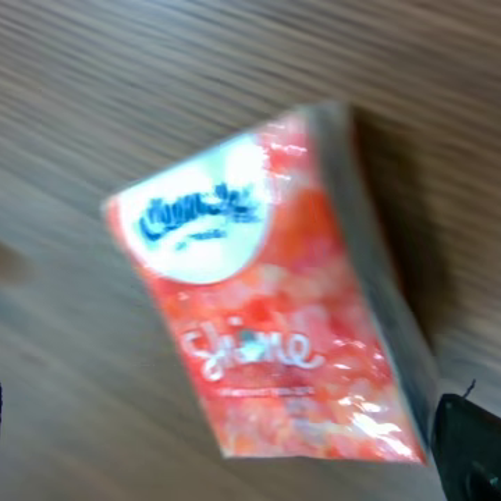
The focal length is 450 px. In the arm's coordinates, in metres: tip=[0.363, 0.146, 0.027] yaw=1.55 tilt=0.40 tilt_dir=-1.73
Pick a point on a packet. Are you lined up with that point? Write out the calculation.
Packet: at (245, 231)
Where the gripper would land: (226, 394)
Gap right in the picture ≈ 0.003 m
Gap up in the picture ≈ 0.039 m
Picture right, in the arm's axes = (cos(yaw), sin(yaw)) = (cos(1.55), sin(1.55)) = (0.021, 1.000)
Picture up, in the arm's axes = (-sin(yaw), cos(yaw)) = (-1.000, 0.021)
Move = gap right × picture right + gap up × picture up = 0.003 × (0.021, 1.000) + 0.039 × (-1.000, 0.021) = (-0.039, 0.004) m
Goal = tip + move = (0.363, 0.146) + (-0.039, 0.004) = (0.324, 0.150) m
Length of the move = √((-0.039)² + 0.004²) = 0.039 m
Lined up (within 0.02 m)? 0.039 ≥ 0.02, so no
